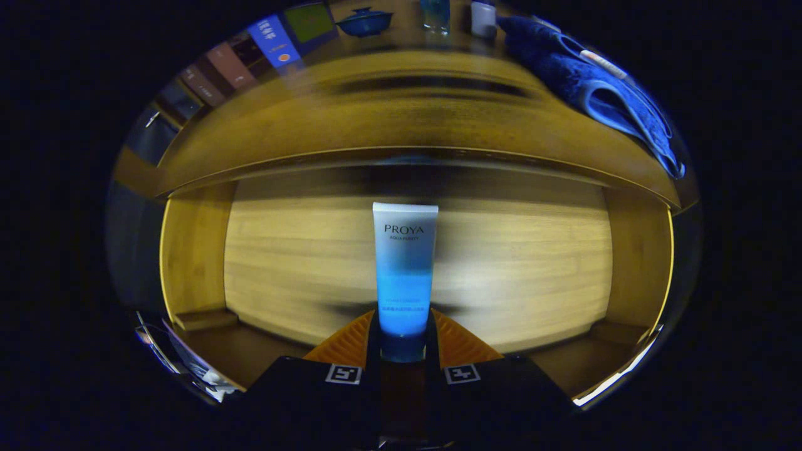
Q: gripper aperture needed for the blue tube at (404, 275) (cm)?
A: Roughly 3.1 cm.
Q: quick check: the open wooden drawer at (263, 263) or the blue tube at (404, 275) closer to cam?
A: The blue tube.
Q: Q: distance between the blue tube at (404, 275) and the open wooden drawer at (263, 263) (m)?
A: Roughly 0.173 m.
